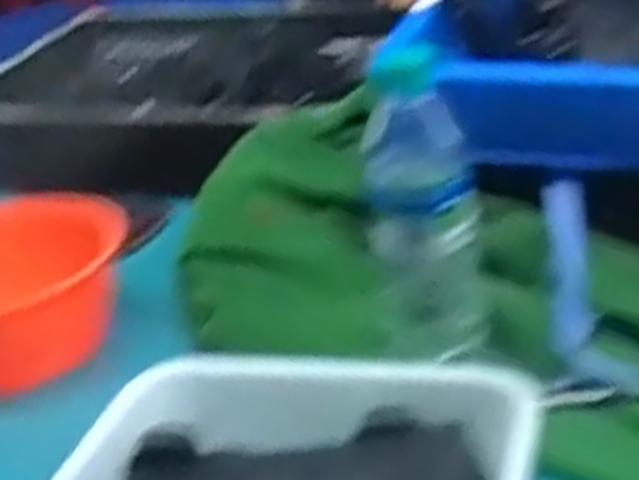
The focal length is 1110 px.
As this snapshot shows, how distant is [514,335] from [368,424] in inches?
5.55

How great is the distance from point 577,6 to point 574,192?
148 millimetres

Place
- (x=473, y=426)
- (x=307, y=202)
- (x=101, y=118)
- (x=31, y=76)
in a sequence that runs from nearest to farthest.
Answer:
(x=473, y=426) < (x=307, y=202) < (x=101, y=118) < (x=31, y=76)

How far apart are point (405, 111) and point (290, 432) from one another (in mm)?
199

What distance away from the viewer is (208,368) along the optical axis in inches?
26.89

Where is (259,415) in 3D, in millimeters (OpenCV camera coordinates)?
(-34, 101, 652)

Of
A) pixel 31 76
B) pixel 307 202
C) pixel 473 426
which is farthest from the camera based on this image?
pixel 31 76

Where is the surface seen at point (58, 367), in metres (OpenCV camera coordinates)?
(-0.186, 0.091, 0.824)

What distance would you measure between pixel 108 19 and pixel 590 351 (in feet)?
2.52

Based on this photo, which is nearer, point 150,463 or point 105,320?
point 150,463

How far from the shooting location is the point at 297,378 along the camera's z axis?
2.180 ft

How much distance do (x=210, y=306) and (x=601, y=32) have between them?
1.117 ft

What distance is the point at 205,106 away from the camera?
1042mm

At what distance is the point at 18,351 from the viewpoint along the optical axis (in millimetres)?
803

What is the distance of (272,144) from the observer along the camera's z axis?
83.9 centimetres

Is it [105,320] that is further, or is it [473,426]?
[105,320]

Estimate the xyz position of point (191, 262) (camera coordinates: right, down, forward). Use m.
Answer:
(-0.092, 0.016, 0.817)

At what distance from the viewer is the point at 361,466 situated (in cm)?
62.1

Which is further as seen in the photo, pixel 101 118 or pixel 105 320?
pixel 101 118

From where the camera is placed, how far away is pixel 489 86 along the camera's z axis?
0.67 meters

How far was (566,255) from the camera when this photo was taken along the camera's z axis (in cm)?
75.7

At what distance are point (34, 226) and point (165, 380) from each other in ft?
0.79

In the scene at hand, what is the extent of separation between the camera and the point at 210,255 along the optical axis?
0.81 metres
